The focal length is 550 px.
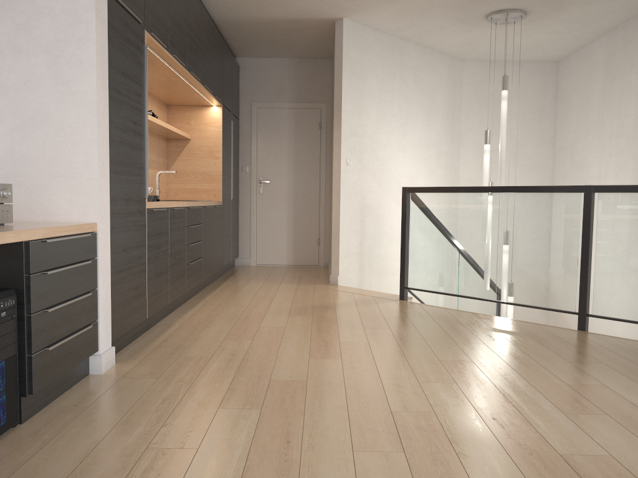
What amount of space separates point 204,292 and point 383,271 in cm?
210

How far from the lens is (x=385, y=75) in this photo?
6036mm

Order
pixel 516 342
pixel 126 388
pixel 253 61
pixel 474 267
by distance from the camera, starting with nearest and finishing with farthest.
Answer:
pixel 126 388 < pixel 516 342 < pixel 474 267 < pixel 253 61

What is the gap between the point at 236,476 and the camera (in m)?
1.74

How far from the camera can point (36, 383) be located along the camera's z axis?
84.0 inches

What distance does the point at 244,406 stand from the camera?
2.33m

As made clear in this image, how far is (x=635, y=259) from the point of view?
11.7ft

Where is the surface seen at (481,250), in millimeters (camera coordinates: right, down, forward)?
(1284, 91, 4353)

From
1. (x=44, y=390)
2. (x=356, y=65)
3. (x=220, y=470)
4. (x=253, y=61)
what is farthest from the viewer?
(x=253, y=61)

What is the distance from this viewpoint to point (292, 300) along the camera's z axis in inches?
189

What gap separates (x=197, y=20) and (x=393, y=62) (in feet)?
7.61

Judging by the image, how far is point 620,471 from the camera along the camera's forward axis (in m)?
1.81

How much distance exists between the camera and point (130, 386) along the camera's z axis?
2.55m

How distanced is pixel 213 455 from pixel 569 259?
2968 mm

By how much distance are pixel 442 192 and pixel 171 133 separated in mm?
2706

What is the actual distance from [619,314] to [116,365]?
315 centimetres

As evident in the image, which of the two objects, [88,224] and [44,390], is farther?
[88,224]

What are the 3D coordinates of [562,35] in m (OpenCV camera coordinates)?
(2.65, -2.21, 6.01)

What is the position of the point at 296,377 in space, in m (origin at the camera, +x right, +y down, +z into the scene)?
(-0.11, 0.68, 2.72)

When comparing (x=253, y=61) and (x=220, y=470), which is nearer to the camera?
(x=220, y=470)

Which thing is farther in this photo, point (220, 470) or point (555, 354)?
point (555, 354)

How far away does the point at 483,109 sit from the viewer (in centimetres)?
715

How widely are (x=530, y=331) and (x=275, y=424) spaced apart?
2295mm
